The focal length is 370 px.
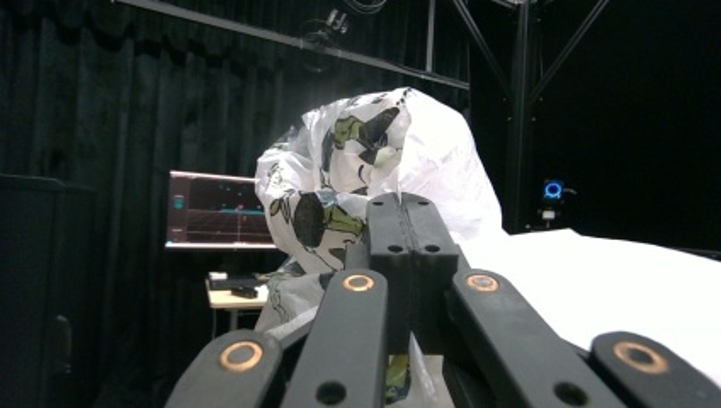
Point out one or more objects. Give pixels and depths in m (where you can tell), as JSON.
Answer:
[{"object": "bag", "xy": [357, 160]}, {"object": "lit monitor", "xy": [216, 209], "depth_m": 1.697}]

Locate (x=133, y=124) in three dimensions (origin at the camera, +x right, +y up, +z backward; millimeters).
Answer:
(-1104, 388, -1780)

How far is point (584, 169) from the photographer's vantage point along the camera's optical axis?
1339 millimetres

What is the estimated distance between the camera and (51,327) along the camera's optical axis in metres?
1.135

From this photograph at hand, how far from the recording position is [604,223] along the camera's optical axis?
4.124 ft

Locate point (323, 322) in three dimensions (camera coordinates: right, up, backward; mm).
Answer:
(-6, -20, -62)

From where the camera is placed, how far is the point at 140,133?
1790 mm

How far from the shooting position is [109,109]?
5.710ft

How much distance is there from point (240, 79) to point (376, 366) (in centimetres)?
215.9

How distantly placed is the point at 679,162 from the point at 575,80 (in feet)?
1.572

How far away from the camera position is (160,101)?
71.86 inches

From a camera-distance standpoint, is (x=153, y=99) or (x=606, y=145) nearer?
(x=606, y=145)

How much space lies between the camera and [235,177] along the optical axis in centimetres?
173.8

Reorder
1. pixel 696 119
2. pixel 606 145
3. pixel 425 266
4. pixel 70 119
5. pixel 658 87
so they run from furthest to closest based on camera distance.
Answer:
pixel 70 119 > pixel 606 145 > pixel 658 87 > pixel 696 119 > pixel 425 266

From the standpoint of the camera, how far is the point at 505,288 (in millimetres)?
72

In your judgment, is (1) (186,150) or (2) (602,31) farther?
(1) (186,150)

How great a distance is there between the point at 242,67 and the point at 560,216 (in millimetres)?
1721

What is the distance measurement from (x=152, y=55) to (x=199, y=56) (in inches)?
8.67
